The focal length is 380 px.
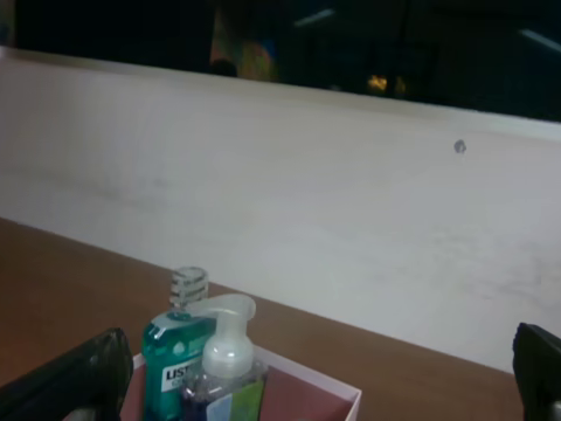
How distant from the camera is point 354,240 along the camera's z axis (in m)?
0.642

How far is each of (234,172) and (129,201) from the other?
0.255 m

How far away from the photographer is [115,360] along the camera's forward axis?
9.1cm

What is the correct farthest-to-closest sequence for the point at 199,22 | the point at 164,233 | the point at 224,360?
the point at 164,233
the point at 199,22
the point at 224,360

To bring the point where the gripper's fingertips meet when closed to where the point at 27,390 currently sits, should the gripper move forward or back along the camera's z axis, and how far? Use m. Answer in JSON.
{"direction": "back", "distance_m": 0.026}

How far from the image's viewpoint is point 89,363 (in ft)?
0.270

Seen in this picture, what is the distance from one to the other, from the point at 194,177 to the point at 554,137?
601 mm

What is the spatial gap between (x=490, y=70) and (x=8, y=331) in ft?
2.506

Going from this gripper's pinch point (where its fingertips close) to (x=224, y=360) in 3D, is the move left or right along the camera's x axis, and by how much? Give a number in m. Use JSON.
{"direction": "left", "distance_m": 0.053}

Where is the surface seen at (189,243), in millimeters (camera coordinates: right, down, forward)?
(-177, 66, 771)

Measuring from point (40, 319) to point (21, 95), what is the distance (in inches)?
22.35

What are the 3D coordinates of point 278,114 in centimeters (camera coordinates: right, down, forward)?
(-0.2, -16.7, 65.8)

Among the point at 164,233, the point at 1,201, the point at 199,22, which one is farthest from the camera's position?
the point at 1,201

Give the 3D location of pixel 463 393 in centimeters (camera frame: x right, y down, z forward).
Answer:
(25.6, 25.6, 50.7)

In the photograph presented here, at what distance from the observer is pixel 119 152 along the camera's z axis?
0.805 m

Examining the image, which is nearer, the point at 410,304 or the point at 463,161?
the point at 463,161

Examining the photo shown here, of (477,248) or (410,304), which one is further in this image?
(410,304)

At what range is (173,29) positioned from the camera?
73.1cm

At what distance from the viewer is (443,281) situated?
595 millimetres

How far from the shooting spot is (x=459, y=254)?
1.899ft

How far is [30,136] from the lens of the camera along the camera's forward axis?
0.889 metres

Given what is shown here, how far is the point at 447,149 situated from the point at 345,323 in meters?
0.341

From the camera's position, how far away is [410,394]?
19.36 inches

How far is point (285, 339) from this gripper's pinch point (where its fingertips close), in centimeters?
52.2

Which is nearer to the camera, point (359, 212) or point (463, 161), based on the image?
point (463, 161)

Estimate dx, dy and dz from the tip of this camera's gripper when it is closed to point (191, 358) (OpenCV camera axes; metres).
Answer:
(-0.088, 0.099, 0.255)

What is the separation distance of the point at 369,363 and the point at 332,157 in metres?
0.329
